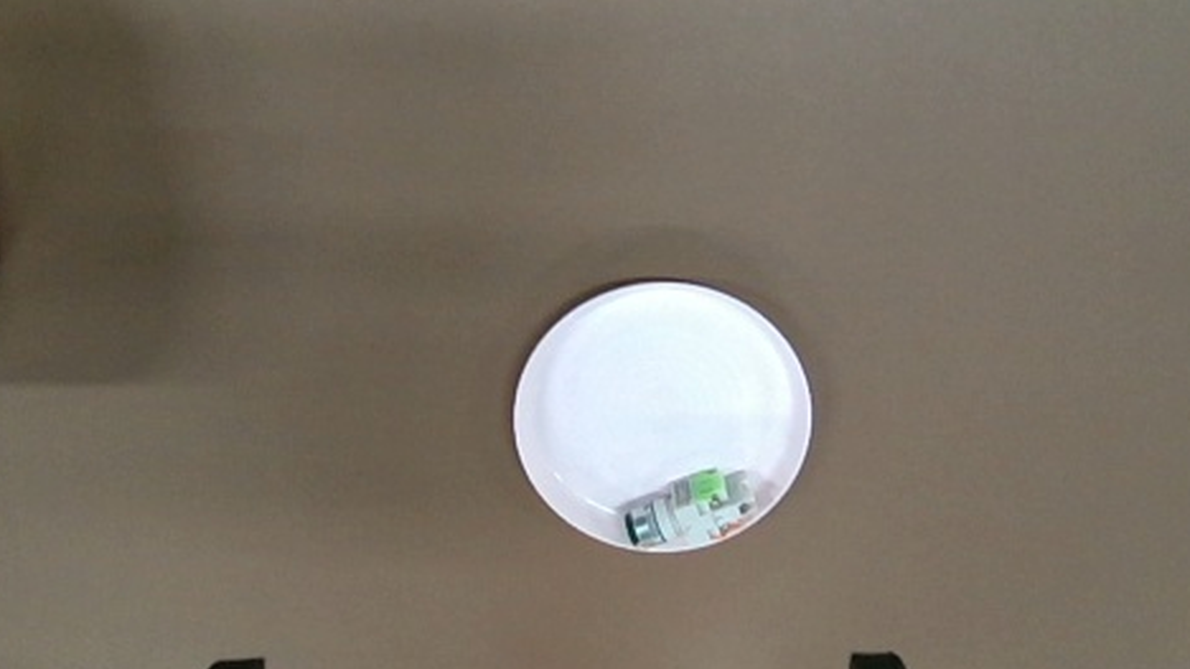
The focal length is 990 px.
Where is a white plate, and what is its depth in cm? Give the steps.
Location: (659, 382)
Endpoints: (516, 440), (805, 380)
Size in the image = √((805 - 516)² + (440 - 380)²) = 295 px
Real size ≈ 18.4 cm
Depth = focal length · real size / size in the image = 990 · 18.4 / 295 = 61.7 cm
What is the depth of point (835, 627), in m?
0.682
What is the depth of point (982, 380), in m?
0.619
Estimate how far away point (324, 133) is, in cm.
57.1
